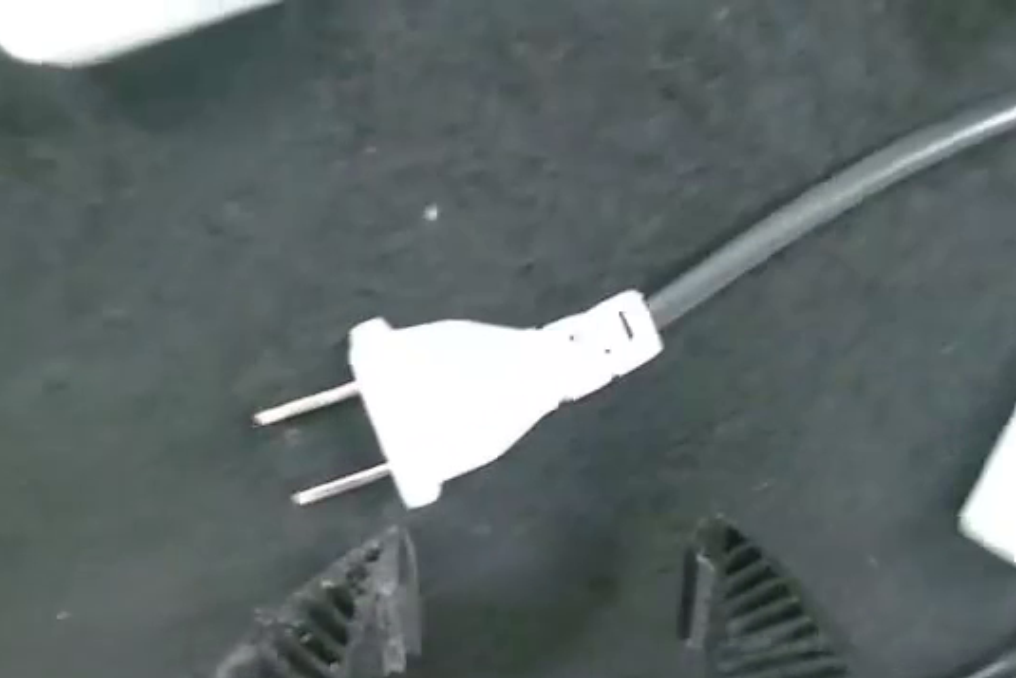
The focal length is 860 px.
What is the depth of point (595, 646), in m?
0.15
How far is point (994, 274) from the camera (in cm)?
13.1
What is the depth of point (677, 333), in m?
0.13
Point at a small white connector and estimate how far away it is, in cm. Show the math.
Location: (452, 390)
Edges: (421, 325), (504, 452)
Span in pixels = √((504 − 421)² + (452 − 325)²) = 152 px
Actual span ≈ 2.3 cm
Depth = focal length × actual span / span in pixels = 860 × 2.3 / 152 = 13.0 cm
